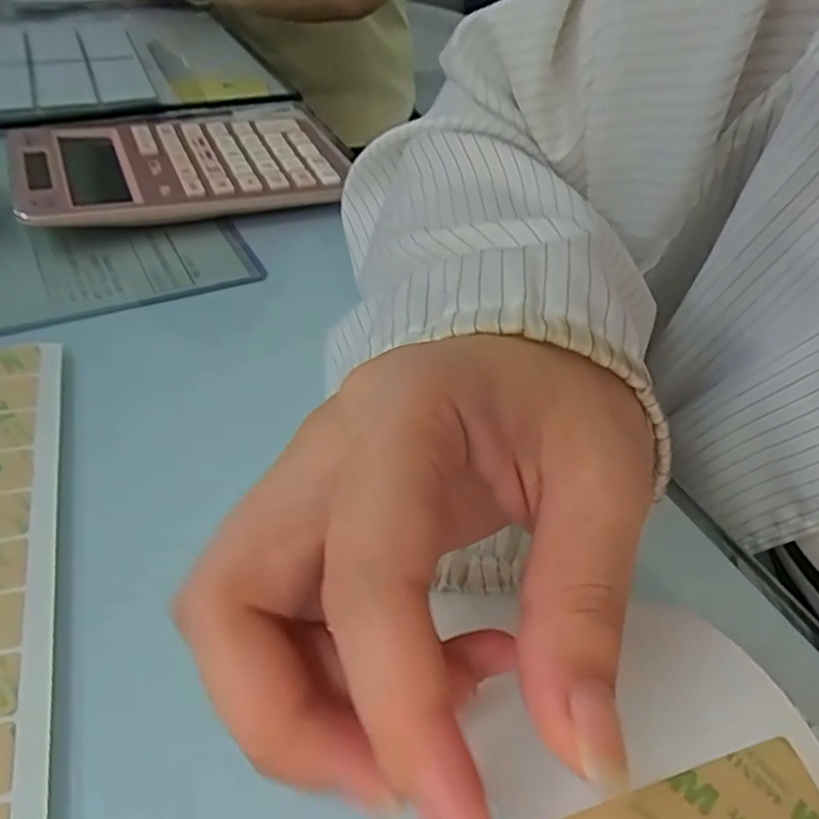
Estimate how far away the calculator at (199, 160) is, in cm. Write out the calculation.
Edge pixels: (10, 188), (347, 158)
Physical size: about 20.4 cm
Size in the image = sqrt((347 - 10)^2 + (188 - 158)^2) = 338 px
Focal length: about 670 px
Depth = focal length * physical size / size in the image = 670 * 20.4 / 338 = 40.4 cm
